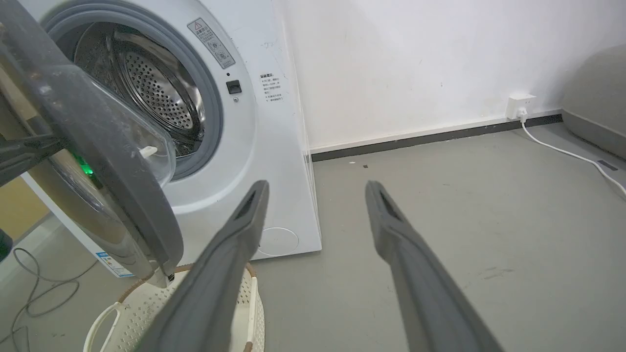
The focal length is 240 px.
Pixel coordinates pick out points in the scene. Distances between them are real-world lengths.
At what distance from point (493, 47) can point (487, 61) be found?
0.05 m

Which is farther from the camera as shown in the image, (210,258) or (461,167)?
(461,167)

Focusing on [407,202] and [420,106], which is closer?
[407,202]

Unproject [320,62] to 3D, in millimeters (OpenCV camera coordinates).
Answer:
(29, -402, 848)

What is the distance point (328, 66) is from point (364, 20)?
0.601 ft

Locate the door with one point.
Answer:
(98, 141)

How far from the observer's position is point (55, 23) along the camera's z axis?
348 millimetres

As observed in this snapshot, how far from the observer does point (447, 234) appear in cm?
65.9

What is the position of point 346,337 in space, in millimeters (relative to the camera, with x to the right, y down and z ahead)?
(72, 336, 490)

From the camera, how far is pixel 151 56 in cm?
71.7

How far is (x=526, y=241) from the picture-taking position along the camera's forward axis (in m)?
0.60

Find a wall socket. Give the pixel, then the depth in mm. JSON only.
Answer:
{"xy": [521, 104], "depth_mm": 944}

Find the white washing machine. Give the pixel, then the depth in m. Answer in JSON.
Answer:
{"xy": [274, 147], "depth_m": 0.467}

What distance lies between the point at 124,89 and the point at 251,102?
2.027 feet

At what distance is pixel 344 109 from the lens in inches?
37.19

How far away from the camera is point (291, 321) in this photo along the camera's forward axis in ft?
1.75

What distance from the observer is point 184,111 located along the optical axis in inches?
31.82

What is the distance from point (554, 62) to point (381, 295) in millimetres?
1117

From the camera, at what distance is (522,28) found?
0.81m

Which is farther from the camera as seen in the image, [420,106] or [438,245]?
[420,106]
